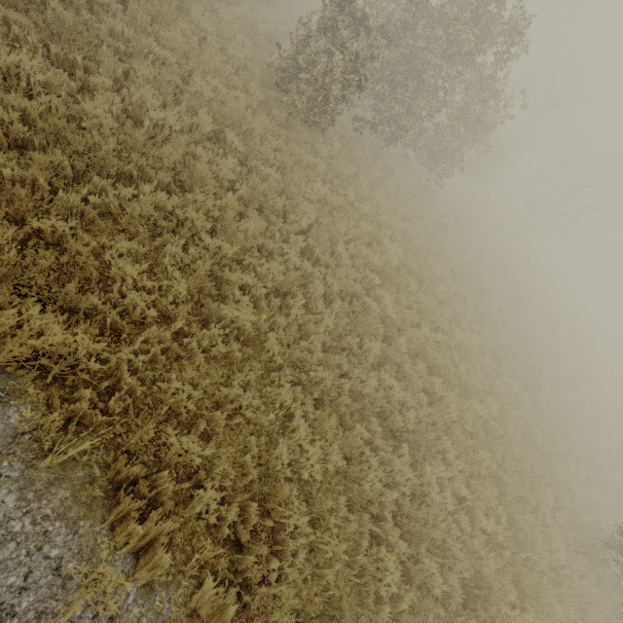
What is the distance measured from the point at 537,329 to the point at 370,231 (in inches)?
561

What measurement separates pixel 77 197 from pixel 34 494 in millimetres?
3689

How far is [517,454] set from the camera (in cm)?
874

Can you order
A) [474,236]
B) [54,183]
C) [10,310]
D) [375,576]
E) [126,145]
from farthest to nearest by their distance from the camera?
[474,236] → [126,145] → [375,576] → [54,183] → [10,310]

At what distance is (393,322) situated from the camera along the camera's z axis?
25.8 feet

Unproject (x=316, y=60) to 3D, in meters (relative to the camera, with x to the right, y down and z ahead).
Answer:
(0.17, -7.81, 9.71)

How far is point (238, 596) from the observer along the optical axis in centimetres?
356

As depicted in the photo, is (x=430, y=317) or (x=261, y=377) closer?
(x=261, y=377)

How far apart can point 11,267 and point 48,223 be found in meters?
0.67

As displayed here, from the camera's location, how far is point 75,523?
2.74 meters

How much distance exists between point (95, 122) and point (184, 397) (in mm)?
4680

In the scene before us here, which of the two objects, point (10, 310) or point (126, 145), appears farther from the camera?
point (126, 145)

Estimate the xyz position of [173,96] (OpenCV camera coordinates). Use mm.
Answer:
(-3266, -5090, 7387)

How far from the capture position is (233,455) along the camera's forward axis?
169 inches

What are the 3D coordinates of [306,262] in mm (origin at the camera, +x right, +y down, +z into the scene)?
(-119, -1097, 6949)

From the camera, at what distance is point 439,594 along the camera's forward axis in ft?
16.6

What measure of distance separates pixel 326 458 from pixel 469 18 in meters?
12.5

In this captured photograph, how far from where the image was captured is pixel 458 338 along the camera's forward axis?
394 inches

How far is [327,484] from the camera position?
15.0ft

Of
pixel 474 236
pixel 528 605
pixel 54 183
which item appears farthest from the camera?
pixel 474 236

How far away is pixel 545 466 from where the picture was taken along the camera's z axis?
33.0 ft

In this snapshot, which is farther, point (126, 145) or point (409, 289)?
point (409, 289)
